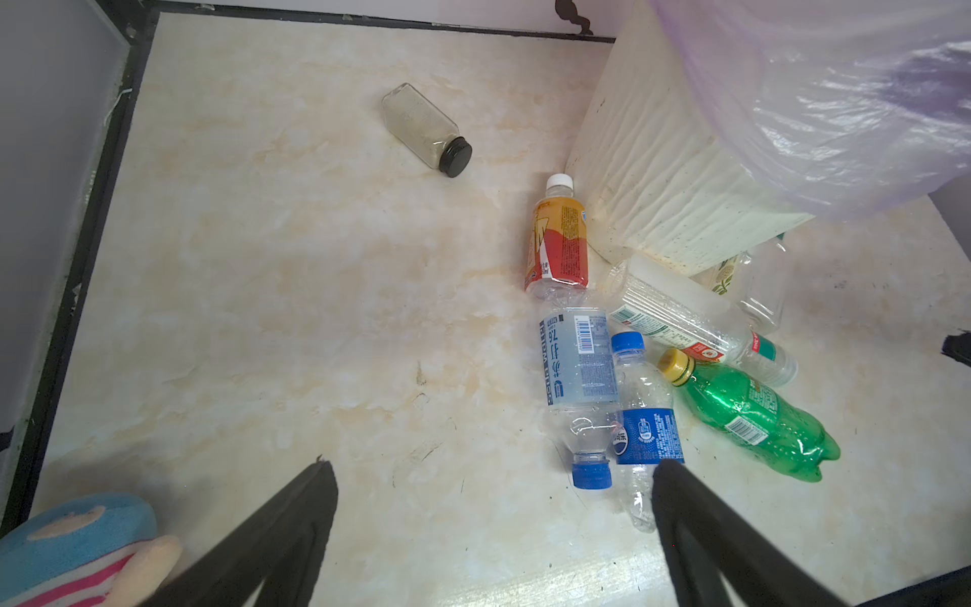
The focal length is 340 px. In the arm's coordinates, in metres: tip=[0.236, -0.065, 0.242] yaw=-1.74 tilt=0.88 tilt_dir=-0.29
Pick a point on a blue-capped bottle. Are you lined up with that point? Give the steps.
Blue-capped bottle: pixel (645, 441)
Where the gripper would land, going straight down: (453, 458)
Error right in the picture ≈ 0.156 m
Error up in the picture ≈ 0.013 m
Picture right, in the arm's axes = (cos(yaw), sin(yaw)) = (cos(-1.74), sin(-1.74)) = (-0.168, -0.986)
Picture up, in the arm's axes = (-sin(yaw), cos(yaw)) = (0.986, -0.168)
Move = error right × picture right + error up × picture up = 0.156 × (-0.168, -0.986) + 0.013 × (0.986, -0.168) = (-0.013, -0.156) m
Goal = tip + move = (0.236, -0.065) + (-0.013, -0.156) = (0.223, -0.221) m
Length of the move = √((-0.013)² + (-0.156)²) = 0.157 m
Lined up (within 0.02 m)? 0.157 ≥ 0.02, so no
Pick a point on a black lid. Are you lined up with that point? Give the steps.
Black lid: pixel (456, 155)
Where the gripper would land, going straight down: (453, 458)
Error right in the picture ≈ -0.008 m
Error up in the picture ≈ 0.286 m
Picture right, in the arm's axes = (cos(yaw), sin(yaw)) = (cos(-1.74), sin(-1.74)) = (-0.168, -0.986)
Picture up, in the arm's axes = (-sin(yaw), cos(yaw)) = (0.986, -0.168)
Move = error right × picture right + error up × picture up = -0.008 × (-0.168, -0.986) + 0.286 × (0.986, -0.168) = (0.283, -0.040) m
Goal = tip + move = (0.236, -0.065) + (0.283, -0.040) = (0.519, -0.105) m
Length of the move = √(0.283² + (-0.040)²) = 0.286 m
Lined up (within 0.02 m)? 0.286 ≥ 0.02, so no
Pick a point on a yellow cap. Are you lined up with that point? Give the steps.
Yellow cap: pixel (675, 365)
Where the gripper would land, going straight down: (453, 458)
Error right in the picture ≈ 0.204 m
Error up in the picture ≈ 0.074 m
Picture right, in the arm's axes = (cos(yaw), sin(yaw)) = (cos(-1.74), sin(-1.74)) = (-0.168, -0.986)
Picture up, in the arm's axes = (-sin(yaw), cos(yaw)) = (0.986, -0.168)
Move = error right × picture right + error up × picture up = 0.204 × (-0.168, -0.986) + 0.074 × (0.986, -0.168) = (0.039, -0.214) m
Goal = tip + move = (0.236, -0.065) + (0.039, -0.214) = (0.275, -0.279) m
Length of the move = √(0.039² + (-0.214)²) = 0.218 m
Lined up (within 0.02 m)? 0.218 ≥ 0.02, so no
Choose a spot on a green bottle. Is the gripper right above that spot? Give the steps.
Green bottle: pixel (730, 401)
Where the gripper would land, going straight down: (453, 458)
Error right in the picture ≈ 0.245 m
Error up in the picture ≈ 0.044 m
Picture right, in the arm's axes = (cos(yaw), sin(yaw)) = (cos(-1.74), sin(-1.74)) = (-0.168, -0.986)
Picture up, in the arm's axes = (-sin(yaw), cos(yaw)) = (0.986, -0.168)
Move = error right × picture right + error up × picture up = 0.245 × (-0.168, -0.986) + 0.044 × (0.986, -0.168) = (0.002, -0.249) m
Goal = tip + move = (0.236, -0.065) + (0.002, -0.249) = (0.238, -0.314) m
Length of the move = √(0.002² + (-0.249)²) = 0.249 m
Lined up (within 0.02 m)? 0.249 ≥ 0.02, so no
